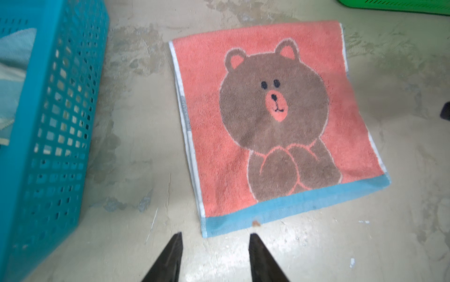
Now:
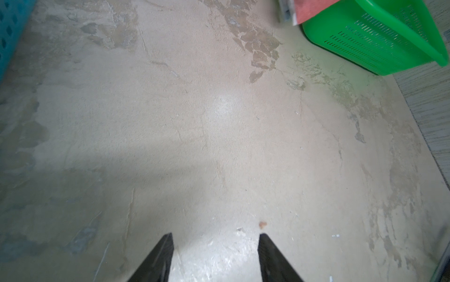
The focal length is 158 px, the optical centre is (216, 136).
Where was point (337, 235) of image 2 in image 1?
[366, 221]
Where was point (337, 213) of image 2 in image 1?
[368, 200]
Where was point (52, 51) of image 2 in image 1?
[116, 87]
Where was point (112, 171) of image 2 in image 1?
[156, 162]
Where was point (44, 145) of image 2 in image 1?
[119, 147]
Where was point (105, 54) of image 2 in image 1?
[145, 80]
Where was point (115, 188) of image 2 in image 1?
[159, 173]
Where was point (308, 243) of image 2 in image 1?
[325, 225]
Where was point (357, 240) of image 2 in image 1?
[397, 230]
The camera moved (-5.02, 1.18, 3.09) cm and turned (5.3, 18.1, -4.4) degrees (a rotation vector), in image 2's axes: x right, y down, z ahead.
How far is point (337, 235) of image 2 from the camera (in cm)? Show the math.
In image 1: (366, 221)
Lens distortion: small, but non-square pixels can throw off triangulation
Depth by eye ~ 21.6 cm
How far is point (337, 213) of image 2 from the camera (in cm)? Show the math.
In image 1: (368, 200)
Lens distortion: small
Without the rotation = (368, 200) rotated by (-5.3, -18.1, 4.4) degrees = (292, 211)
Parallax in x = 292 - 337 = -45 px
Pixels from centre = 292 - 216 = 76 px
Depth = (focal length * move right - pixels from centre * move ahead) / parallax = (158 * (-5.02) - 76 * 3.09) / (-45) = (-793.16 - 234.84) / (-45) = -1028 / (-45) = 22.8 cm
